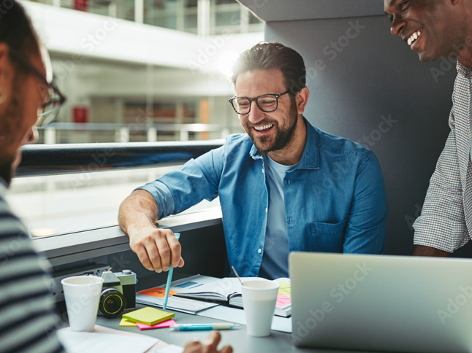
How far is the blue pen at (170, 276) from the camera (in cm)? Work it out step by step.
Opposite edges: (177, 232), (164, 310)
True span across the line of sight: about 19.5 cm
Span in pixels = sqrt((177 - 164)^2 + (310 - 232)^2) = 79 px
Focal length: about 530 px
Distance = focal length * true span / span in pixels = 530 * 19.5 / 79 = 130.8 cm
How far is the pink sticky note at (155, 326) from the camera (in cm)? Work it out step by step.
Opposite edges: (137, 327), (175, 322)
True span across the line of sight: about 8.5 cm
Span in pixels = sqrt((175 - 137)^2 + (327 - 322)^2) = 38 px
Distance = focal length * true span / span in pixels = 530 * 8.5 / 38 = 118.6 cm
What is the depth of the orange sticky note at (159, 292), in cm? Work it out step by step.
Opposite edges: (137, 293), (177, 291)
True span across the line of sight: about 10.6 cm
Span in pixels = sqrt((177 - 137)^2 + (293 - 291)^2) = 40 px
Distance = focal length * true span / span in pixels = 530 * 10.6 / 40 = 140.4 cm
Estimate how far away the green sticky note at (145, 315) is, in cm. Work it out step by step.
Opposite edges: (122, 316), (174, 313)
True span across the line of sight: about 11.8 cm
Span in pixels = sqrt((174 - 122)^2 + (316 - 313)^2) = 52 px
Distance = focal length * true span / span in pixels = 530 * 11.8 / 52 = 120.3 cm
